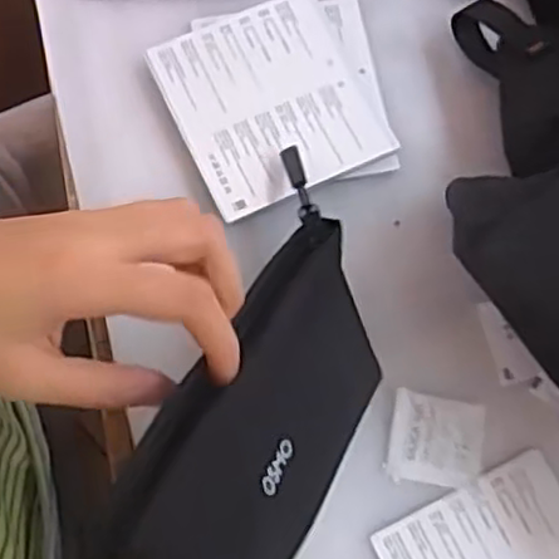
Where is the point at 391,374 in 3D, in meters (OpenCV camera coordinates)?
(0.051, 0.044, 0.401)

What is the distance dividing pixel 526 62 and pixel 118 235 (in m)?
0.222

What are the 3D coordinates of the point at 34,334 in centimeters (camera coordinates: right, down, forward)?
(-8.7, 2.0, 29.1)

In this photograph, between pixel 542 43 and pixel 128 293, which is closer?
pixel 128 293

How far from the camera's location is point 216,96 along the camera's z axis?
411mm

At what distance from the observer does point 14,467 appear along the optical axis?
383 millimetres

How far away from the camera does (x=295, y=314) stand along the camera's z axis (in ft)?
1.171

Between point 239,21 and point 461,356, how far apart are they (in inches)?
7.81

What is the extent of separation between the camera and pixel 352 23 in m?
0.438

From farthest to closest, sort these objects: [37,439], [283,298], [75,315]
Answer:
[37,439]
[283,298]
[75,315]

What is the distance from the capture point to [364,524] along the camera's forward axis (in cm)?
38.8

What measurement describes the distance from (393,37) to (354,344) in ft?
0.559

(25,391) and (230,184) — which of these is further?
(230,184)

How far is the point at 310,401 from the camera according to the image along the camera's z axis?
361 millimetres

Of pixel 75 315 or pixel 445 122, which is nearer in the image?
pixel 75 315

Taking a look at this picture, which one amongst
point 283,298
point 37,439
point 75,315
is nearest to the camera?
point 75,315

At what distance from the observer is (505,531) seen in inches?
15.68

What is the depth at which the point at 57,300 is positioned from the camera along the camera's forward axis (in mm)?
283

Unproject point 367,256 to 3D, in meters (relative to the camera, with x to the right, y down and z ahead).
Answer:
(0.042, -0.012, 0.413)

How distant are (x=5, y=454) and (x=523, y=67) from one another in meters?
0.301

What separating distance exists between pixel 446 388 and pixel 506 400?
2.9cm

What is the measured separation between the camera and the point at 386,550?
38.8cm
